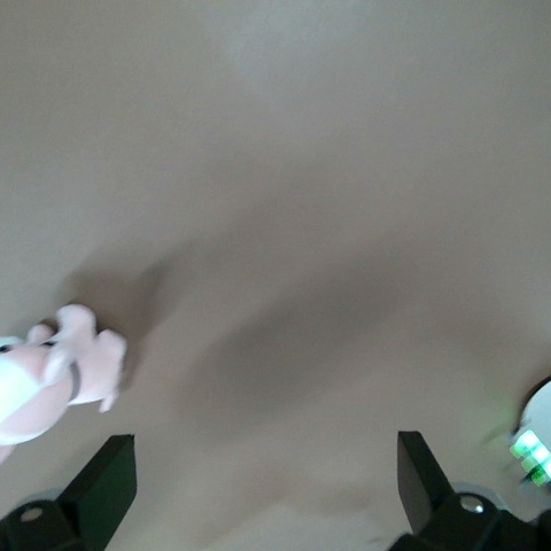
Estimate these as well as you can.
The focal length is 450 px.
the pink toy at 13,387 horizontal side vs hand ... Left
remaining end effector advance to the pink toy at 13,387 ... 25 cm
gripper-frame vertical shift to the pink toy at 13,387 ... 8 cm down
